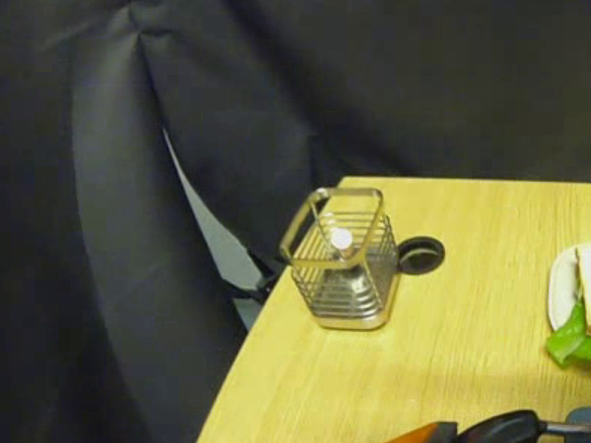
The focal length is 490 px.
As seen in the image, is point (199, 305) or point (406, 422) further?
point (199, 305)

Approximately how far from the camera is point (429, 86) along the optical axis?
0.564 m

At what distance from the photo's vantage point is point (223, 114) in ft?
2.278

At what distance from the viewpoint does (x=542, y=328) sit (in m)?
0.361

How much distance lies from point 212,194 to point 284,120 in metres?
0.175

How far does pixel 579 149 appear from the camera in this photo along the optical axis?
0.513m

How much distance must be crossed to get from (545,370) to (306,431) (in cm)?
20.9

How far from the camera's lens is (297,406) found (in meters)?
0.391

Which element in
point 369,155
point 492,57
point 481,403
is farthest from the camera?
point 369,155

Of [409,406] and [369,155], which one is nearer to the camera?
[409,406]

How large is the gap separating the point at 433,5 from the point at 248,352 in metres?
0.465

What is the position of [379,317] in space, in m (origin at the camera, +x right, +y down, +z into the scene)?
(0.072, 0.097, 0.418)

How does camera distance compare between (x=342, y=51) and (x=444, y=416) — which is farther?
(x=342, y=51)

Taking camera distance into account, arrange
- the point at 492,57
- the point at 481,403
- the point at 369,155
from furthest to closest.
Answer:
the point at 369,155
the point at 492,57
the point at 481,403

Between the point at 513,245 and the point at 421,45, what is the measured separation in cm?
29.4

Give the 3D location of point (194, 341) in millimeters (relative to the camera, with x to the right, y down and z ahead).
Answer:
(-177, 205, 740)

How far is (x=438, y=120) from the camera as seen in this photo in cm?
59.3

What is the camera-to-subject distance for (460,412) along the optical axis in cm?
32.9

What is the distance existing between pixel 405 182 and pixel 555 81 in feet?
0.809

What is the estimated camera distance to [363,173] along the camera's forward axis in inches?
28.61

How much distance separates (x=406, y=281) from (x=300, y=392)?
16.7 centimetres

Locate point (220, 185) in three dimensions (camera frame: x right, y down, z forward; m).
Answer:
(-0.123, -0.062, 0.755)

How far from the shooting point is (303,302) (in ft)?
1.624
